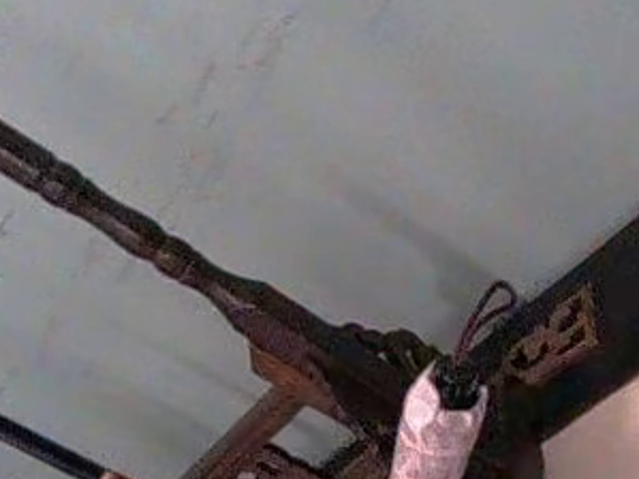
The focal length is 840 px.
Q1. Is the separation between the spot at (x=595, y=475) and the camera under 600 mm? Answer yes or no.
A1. Yes

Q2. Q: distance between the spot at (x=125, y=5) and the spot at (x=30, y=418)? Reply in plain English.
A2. The distance of the spot at (x=125, y=5) from the spot at (x=30, y=418) is about 279 mm.

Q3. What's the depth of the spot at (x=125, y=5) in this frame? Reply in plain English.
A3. From where the picture was taken, the spot at (x=125, y=5) is about 345 mm away.

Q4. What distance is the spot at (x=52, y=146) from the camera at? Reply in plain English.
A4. The camera is separated from the spot at (x=52, y=146) by 390 mm.

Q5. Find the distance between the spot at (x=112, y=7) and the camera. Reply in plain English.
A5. The spot at (x=112, y=7) has a depth from the camera of 346 mm.

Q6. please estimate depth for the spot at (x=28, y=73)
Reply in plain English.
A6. The estimated depth of the spot at (x=28, y=73) from the camera is 369 mm.

